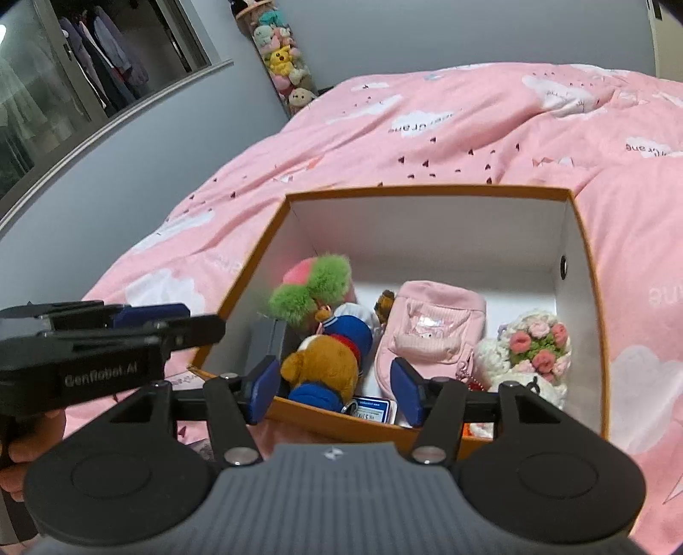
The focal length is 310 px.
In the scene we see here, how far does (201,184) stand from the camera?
1.582 m

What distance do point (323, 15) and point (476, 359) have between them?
2.239m

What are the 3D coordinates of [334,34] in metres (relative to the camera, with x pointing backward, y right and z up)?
(-1.619, -0.007, 1.659)

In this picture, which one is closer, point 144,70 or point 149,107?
point 149,107

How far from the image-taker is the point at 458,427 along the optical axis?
0.067 m

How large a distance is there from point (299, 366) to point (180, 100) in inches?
68.99

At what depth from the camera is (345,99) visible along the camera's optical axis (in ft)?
3.180

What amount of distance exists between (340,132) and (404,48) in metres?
1.466

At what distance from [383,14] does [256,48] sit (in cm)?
91.4

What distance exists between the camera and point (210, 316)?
18.2 cm

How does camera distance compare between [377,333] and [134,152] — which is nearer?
[377,333]

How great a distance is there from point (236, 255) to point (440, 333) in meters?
0.263

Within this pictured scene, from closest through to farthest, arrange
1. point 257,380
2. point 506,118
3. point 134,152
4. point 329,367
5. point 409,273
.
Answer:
point 257,380, point 329,367, point 409,273, point 506,118, point 134,152

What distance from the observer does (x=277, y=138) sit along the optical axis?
79.7 centimetres

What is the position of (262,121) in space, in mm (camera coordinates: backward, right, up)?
(-1925, -496, 1129)

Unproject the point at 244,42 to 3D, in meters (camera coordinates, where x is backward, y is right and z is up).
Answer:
(-1.650, -0.628, 1.684)

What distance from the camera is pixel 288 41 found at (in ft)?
5.425

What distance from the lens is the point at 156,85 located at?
1.908m

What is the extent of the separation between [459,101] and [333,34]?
166.6cm

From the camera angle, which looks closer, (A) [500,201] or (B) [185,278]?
(A) [500,201]

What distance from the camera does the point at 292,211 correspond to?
1.182 ft

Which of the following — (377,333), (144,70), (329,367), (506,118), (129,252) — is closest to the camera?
(329,367)

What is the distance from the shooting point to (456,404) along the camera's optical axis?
79mm
